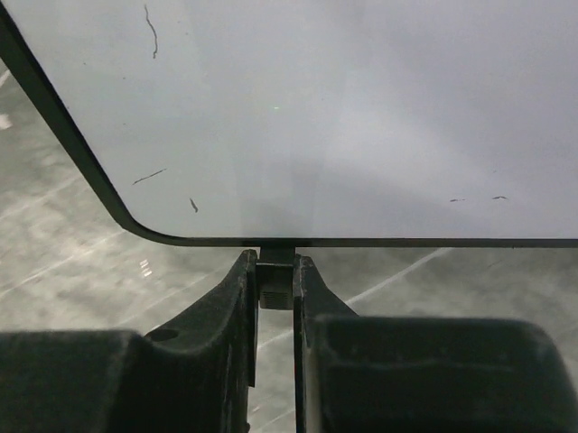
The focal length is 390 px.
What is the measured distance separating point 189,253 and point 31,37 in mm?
111

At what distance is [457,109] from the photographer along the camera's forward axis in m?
0.09

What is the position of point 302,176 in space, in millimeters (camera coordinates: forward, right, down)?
(108, 4, -11)

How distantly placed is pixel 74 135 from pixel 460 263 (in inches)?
6.12

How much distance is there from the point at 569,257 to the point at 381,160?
0.423 feet

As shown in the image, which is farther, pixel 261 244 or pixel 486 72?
pixel 261 244

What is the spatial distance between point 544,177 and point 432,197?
0.03 metres

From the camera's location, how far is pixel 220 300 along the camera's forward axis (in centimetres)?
10.1

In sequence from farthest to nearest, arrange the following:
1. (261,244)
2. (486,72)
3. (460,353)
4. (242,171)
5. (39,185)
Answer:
(39,185) > (261,244) > (242,171) > (486,72) > (460,353)

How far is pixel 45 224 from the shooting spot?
0.553ft

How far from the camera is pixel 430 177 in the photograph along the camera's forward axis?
0.356 ft

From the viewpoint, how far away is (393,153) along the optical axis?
0.328 ft

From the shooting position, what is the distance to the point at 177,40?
0.238 ft

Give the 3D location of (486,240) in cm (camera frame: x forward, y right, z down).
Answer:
(14.2, 7.3, 0.9)

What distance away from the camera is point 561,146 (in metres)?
0.10

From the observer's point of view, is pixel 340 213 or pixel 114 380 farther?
pixel 340 213

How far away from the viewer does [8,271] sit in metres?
0.17

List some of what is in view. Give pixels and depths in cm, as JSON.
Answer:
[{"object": "whiteboard", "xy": [412, 118], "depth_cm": 9.0}]
